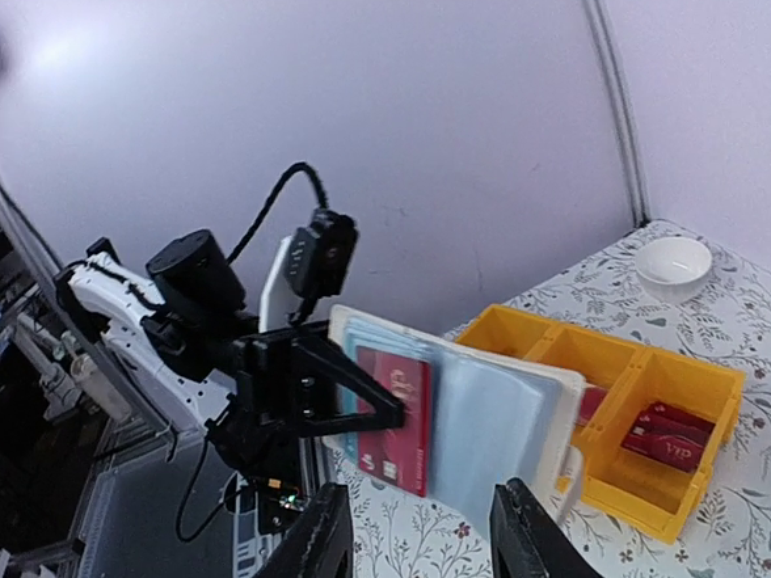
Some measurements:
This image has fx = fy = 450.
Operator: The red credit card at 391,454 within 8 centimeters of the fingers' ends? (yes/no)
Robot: no
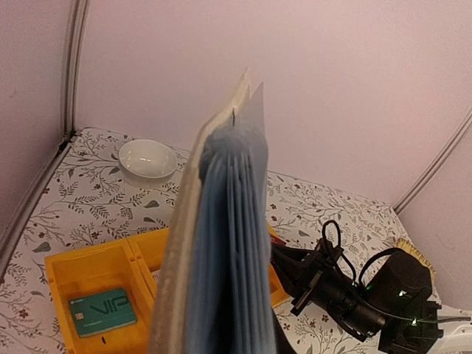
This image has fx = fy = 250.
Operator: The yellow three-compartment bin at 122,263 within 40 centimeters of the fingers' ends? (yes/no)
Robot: yes
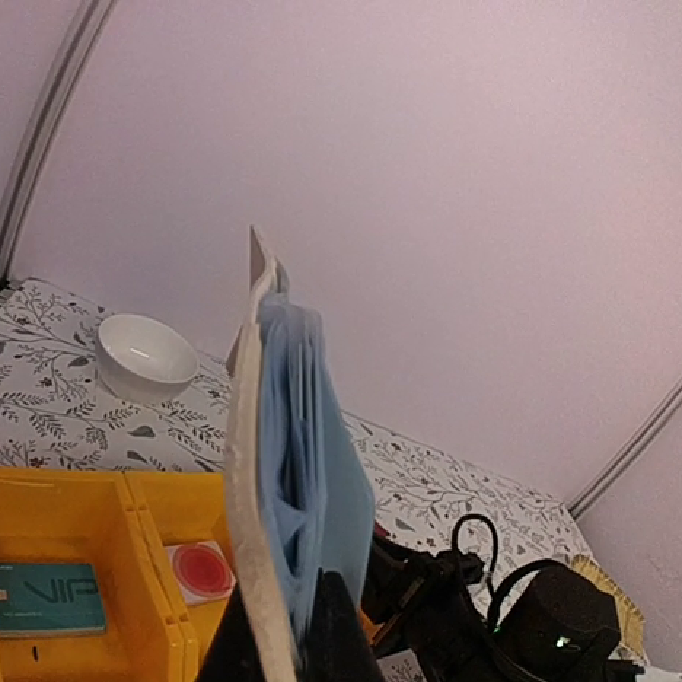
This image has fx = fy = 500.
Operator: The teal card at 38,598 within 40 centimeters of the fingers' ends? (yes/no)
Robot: yes
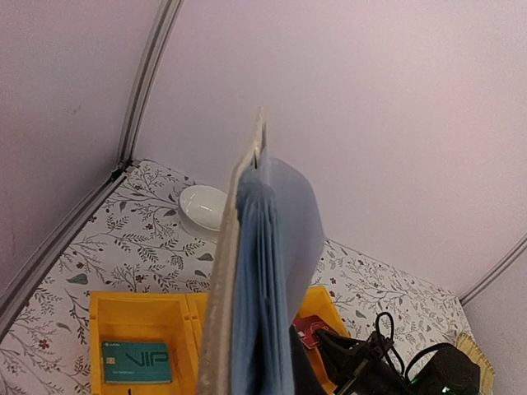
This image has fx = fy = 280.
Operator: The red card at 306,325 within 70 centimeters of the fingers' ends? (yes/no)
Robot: yes
